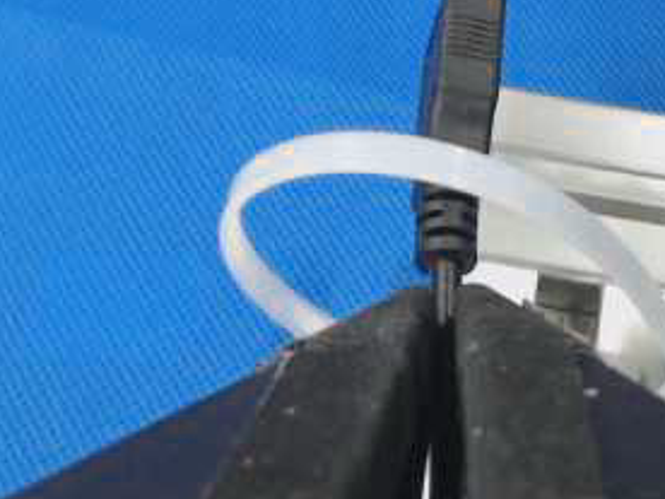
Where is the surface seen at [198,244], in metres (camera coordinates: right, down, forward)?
(-0.020, -0.001, 0.235)

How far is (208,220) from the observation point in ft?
0.776

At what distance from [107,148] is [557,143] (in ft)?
0.239

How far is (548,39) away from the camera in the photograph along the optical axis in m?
0.254

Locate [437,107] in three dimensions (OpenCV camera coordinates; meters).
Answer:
(0.011, -0.015, 0.166)

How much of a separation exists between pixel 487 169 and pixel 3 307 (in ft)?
0.306

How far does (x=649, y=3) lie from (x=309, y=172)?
0.418 feet

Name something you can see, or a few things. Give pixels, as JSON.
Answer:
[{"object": "wire", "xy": [466, 71]}]

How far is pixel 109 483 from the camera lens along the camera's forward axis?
0.297ft

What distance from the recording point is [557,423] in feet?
0.340

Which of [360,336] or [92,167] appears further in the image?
[92,167]

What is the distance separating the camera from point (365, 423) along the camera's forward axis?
4.18 inches

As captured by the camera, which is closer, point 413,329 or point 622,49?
point 413,329

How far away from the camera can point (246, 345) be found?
8.88 inches

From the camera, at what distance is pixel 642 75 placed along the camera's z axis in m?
0.251

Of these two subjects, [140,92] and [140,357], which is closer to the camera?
[140,357]

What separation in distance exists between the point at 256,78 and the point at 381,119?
0.021 m

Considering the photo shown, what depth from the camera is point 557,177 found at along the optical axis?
20.7 cm
